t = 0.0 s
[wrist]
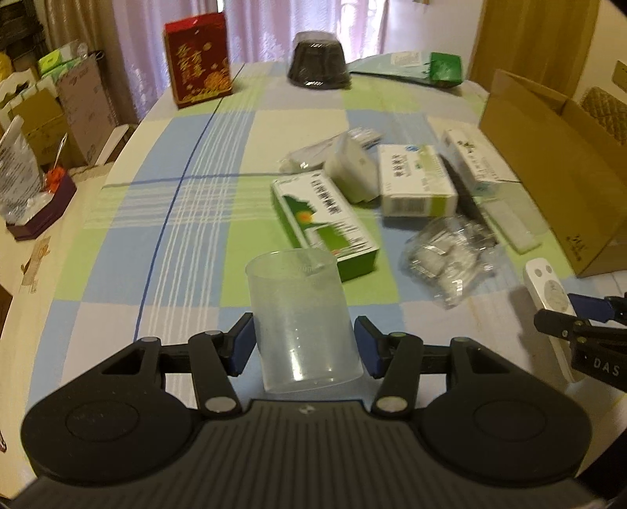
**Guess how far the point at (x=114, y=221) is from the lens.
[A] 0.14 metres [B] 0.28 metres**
[B]

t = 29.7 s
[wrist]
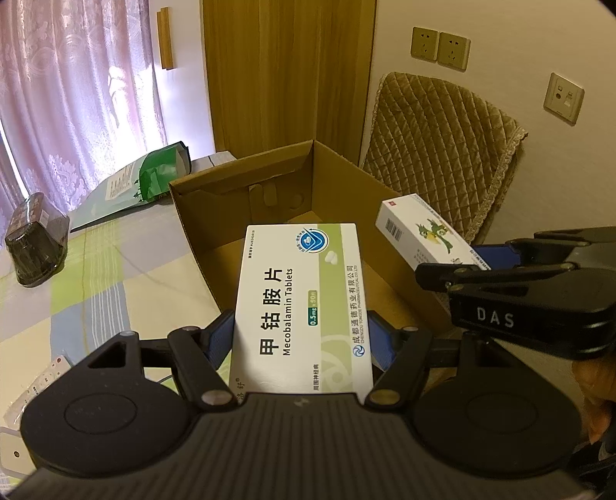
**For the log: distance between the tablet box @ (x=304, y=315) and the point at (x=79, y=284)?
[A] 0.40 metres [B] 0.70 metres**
[A]

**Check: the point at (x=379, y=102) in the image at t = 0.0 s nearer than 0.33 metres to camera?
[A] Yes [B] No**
[B]

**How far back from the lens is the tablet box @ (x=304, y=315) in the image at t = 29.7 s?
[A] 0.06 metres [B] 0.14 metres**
[B]

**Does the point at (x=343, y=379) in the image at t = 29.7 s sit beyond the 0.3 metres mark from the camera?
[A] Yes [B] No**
[B]

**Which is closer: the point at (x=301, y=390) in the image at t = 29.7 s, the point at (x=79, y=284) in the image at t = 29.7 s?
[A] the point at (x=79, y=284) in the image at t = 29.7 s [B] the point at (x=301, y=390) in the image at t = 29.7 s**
[B]

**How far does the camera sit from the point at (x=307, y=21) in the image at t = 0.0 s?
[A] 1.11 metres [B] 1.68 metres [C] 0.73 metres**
[A]

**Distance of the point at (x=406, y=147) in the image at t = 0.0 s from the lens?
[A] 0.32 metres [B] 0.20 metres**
[A]

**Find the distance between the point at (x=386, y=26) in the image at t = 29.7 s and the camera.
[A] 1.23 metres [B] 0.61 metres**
[B]

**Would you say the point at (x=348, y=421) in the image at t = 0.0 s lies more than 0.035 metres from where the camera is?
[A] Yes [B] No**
[A]

